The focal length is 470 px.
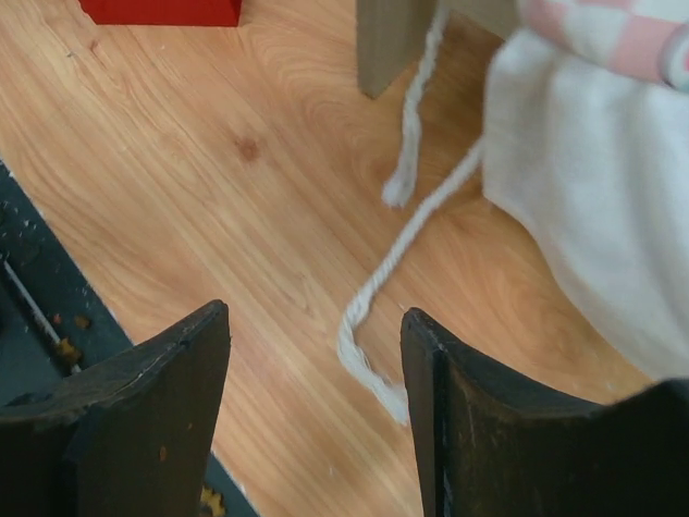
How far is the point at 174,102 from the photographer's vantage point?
0.280 metres

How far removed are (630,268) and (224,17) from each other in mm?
265

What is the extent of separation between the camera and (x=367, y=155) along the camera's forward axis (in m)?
0.266

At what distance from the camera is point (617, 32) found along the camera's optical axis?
12.9 cm

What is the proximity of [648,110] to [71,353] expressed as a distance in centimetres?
28.7

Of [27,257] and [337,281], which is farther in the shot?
[27,257]

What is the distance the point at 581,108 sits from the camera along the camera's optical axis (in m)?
0.143

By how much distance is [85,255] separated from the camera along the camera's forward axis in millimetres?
256

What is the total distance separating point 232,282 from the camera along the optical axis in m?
0.249

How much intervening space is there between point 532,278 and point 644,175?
11.3 centimetres

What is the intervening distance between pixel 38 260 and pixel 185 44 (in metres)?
0.162

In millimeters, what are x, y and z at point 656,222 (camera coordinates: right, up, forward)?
(91, 11, 138)

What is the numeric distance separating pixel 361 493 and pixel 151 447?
160 millimetres

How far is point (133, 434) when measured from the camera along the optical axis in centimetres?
7.7

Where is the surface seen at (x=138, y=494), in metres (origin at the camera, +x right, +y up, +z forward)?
(-0.035, -0.040, 0.079)

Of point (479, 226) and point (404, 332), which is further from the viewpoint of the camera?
point (479, 226)

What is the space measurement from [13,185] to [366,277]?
0.234 meters

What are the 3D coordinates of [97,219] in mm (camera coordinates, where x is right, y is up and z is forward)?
(-141, 22, 261)

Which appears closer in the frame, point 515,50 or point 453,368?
point 453,368

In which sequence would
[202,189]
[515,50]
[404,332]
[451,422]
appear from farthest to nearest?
[202,189]
[515,50]
[404,332]
[451,422]

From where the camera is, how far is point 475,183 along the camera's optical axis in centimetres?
25.9

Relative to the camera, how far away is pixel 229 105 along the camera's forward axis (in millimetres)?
279

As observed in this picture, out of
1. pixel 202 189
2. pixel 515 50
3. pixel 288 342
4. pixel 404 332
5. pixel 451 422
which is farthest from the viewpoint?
pixel 202 189
